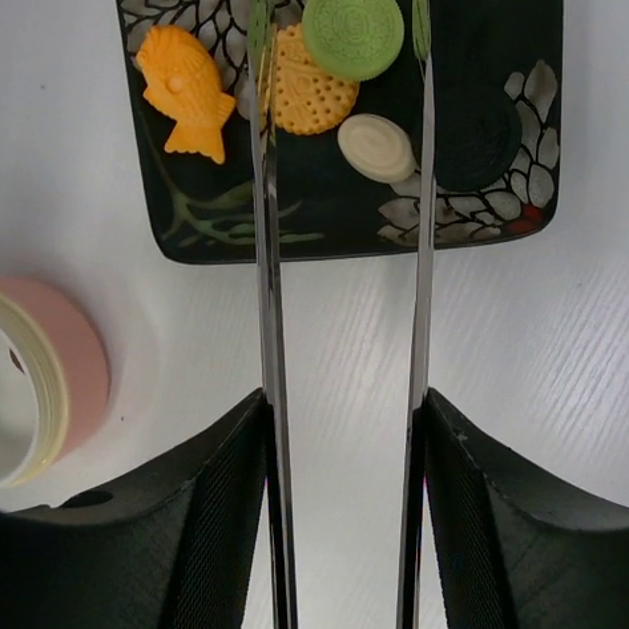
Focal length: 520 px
Locate the plate with one point.
Answer: (331, 220)
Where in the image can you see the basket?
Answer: I don't see any basket in this image.
